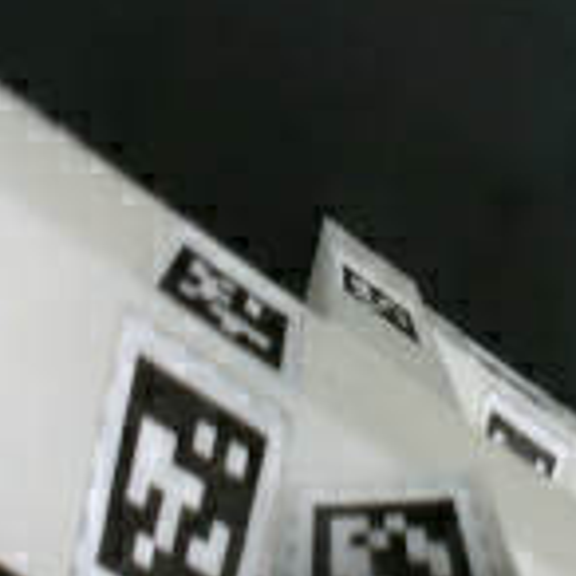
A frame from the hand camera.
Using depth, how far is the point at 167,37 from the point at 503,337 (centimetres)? 11.3 centimetres
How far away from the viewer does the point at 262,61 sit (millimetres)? 184 millimetres
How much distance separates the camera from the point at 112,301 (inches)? 4.2 inches
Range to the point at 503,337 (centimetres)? 19.2 centimetres
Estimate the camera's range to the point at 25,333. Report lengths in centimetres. 10.8 centimetres
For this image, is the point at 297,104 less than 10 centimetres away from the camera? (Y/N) N
